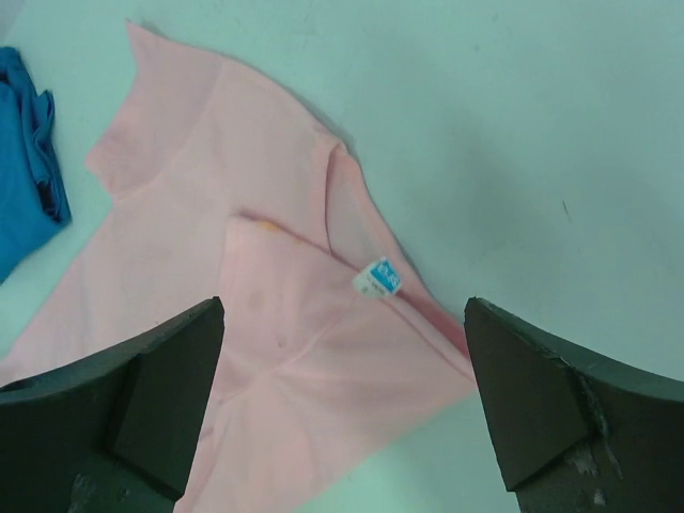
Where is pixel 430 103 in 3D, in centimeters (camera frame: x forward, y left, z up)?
(26.3, -5.3, 9.9)

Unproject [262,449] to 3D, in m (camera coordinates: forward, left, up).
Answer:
(0.342, 0.070, -0.156)

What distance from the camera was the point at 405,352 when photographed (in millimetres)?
277

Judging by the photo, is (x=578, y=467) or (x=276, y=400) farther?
(x=276, y=400)

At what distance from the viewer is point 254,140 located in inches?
12.92

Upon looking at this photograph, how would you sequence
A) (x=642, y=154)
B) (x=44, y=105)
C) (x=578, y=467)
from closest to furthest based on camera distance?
(x=578, y=467) → (x=642, y=154) → (x=44, y=105)

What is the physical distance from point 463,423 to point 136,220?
1.119ft

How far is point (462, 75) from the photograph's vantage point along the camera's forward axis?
0.829 ft

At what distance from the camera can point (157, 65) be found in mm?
375

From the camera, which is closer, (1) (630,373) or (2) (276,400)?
(1) (630,373)

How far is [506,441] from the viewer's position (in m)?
0.111

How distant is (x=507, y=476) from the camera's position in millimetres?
111

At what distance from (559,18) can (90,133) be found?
0.438m

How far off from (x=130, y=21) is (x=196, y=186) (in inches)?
7.18

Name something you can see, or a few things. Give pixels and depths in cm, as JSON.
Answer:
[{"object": "small blue label", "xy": [379, 277], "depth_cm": 27.8}, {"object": "pink shirt", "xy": [267, 321], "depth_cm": 33.0}]

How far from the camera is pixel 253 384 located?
338 millimetres

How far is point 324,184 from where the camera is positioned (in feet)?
0.969

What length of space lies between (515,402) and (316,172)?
8.92 inches
